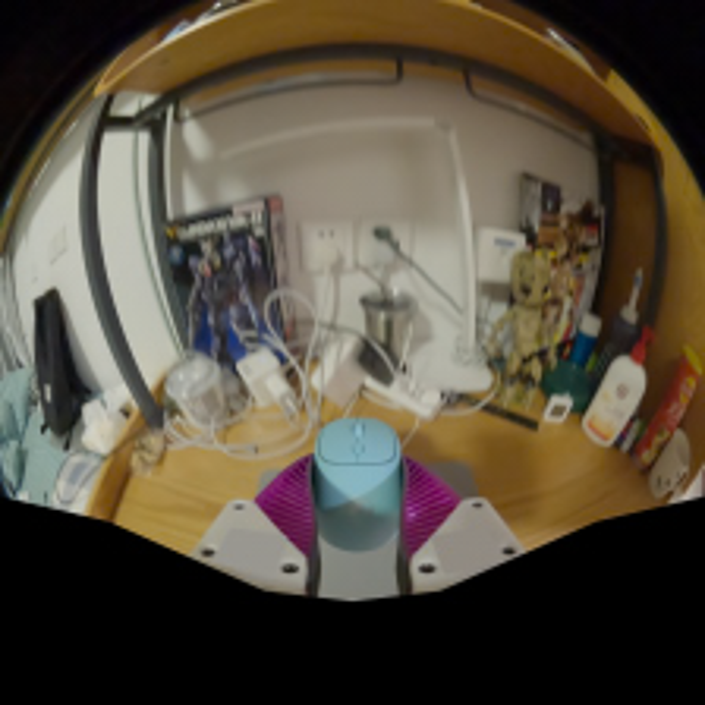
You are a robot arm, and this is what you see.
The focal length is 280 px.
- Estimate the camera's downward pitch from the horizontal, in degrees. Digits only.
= 33
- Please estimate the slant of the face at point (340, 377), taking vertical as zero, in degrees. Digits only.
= 1
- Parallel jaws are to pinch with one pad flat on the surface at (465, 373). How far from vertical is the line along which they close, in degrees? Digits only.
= 6
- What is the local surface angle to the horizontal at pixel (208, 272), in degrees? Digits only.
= 90
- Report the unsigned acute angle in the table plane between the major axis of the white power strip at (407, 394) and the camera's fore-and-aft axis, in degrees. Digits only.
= 47
